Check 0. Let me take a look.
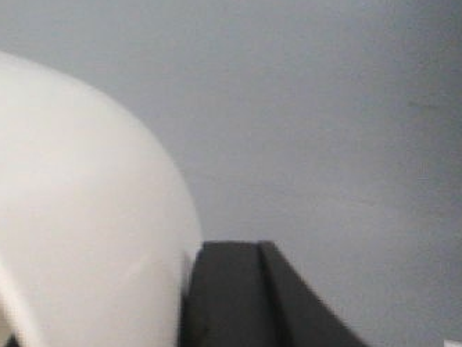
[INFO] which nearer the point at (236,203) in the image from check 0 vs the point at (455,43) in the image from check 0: The point at (236,203) in the image from check 0.
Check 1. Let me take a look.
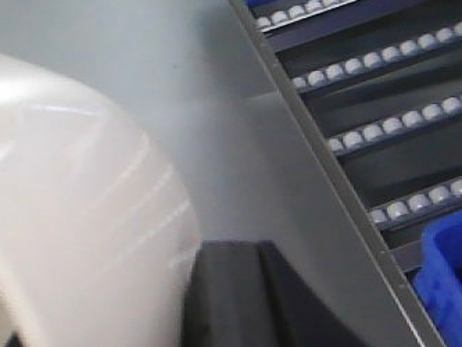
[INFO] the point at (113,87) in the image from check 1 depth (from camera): 1.5 m.
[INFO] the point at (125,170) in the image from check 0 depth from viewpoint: 0.1 m.
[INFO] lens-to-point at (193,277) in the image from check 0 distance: 0.1 m.
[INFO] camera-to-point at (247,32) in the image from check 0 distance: 1.6 m.
